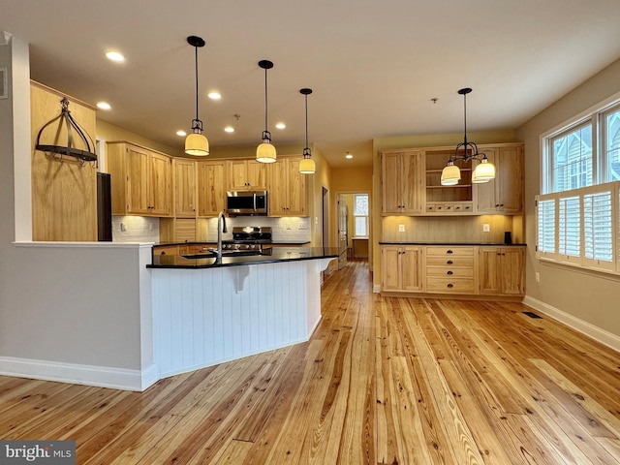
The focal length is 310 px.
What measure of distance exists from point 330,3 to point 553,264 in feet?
12.8

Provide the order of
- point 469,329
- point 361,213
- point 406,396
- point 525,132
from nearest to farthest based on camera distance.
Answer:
1. point 406,396
2. point 469,329
3. point 525,132
4. point 361,213

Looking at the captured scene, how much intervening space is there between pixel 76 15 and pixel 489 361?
4.13 m

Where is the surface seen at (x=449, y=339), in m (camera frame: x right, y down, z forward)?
(1.40, 1.07, 3.09)

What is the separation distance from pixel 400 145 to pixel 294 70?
287 cm

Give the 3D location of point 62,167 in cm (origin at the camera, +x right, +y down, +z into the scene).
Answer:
(-223, -59, 279)

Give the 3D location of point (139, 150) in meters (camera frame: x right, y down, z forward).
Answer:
(-2.65, -1.27, 4.80)

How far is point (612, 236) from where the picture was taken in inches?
112

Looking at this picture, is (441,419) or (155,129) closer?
(441,419)

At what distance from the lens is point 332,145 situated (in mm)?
5973

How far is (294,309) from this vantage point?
301 cm

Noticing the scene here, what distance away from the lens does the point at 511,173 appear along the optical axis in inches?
184

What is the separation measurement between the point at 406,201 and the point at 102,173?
14.4 feet

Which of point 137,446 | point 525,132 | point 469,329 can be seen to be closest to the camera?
point 137,446

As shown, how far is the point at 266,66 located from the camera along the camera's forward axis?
2910mm

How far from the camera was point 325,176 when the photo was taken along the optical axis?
7.12m

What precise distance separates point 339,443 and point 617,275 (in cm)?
299

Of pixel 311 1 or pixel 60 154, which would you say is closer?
pixel 311 1

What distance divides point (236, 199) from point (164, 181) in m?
1.24

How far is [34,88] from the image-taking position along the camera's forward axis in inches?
102

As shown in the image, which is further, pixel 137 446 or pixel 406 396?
pixel 406 396

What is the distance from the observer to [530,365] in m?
2.50

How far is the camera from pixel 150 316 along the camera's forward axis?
7.39 feet
